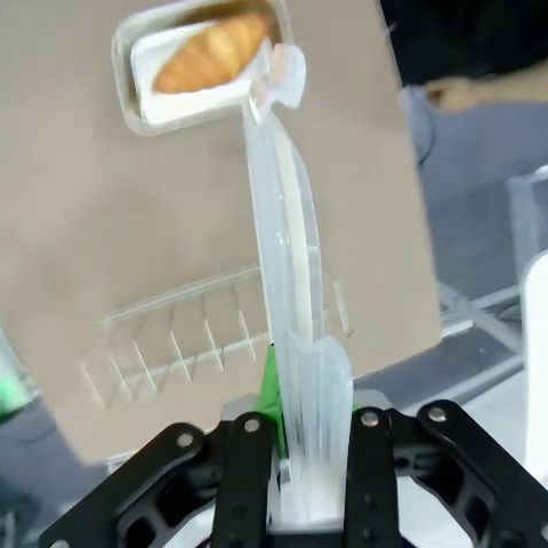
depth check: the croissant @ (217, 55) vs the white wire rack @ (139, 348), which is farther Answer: the white wire rack
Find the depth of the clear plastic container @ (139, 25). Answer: 36.6 cm
